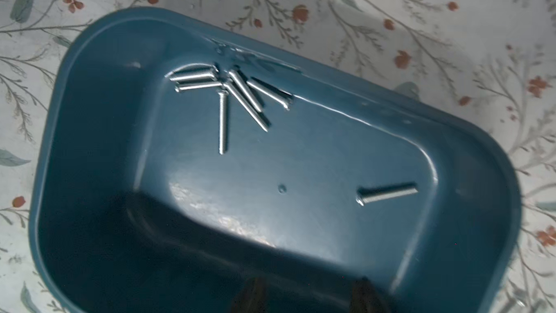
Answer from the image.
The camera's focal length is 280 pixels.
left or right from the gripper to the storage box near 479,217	Right
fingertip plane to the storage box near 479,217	2.7 in
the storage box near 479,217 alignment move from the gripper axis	Right by 4.0 in, then down by 1.2 in
